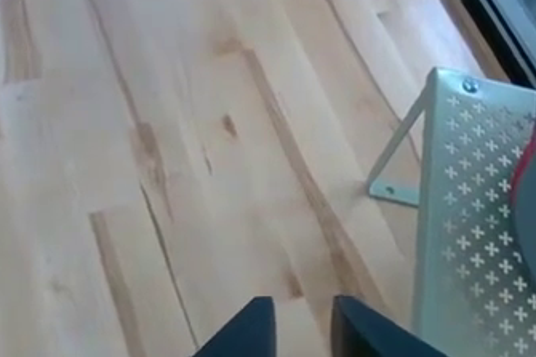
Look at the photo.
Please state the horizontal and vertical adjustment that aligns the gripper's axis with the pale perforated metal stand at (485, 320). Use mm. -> right 98, down 74
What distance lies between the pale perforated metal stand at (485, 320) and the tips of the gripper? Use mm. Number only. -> 178
